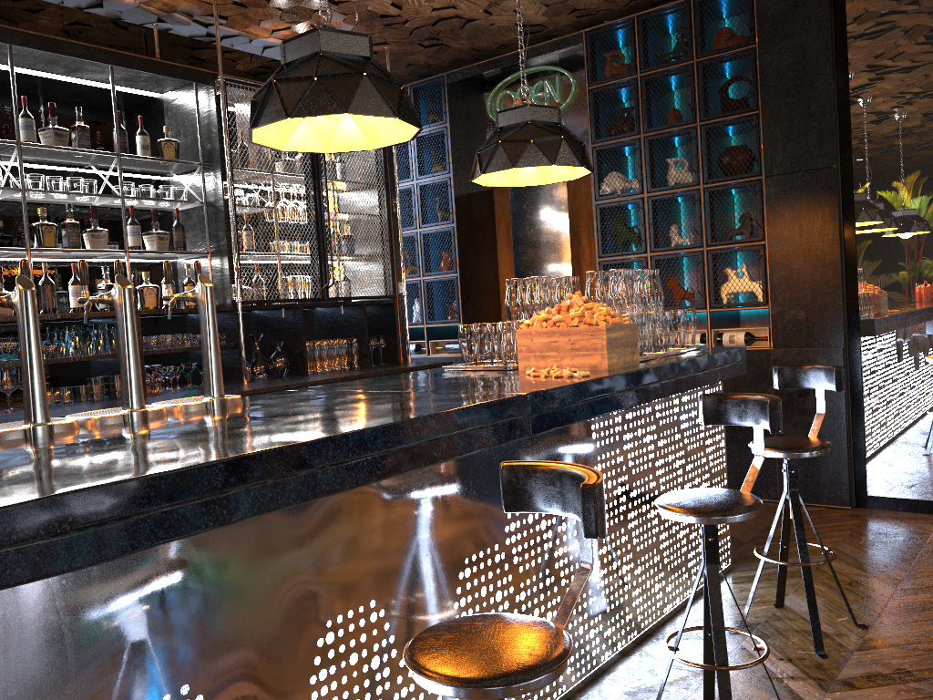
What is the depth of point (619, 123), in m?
6.097
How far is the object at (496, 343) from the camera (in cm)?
383.2
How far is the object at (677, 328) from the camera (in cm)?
413.8
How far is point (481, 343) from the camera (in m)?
3.899
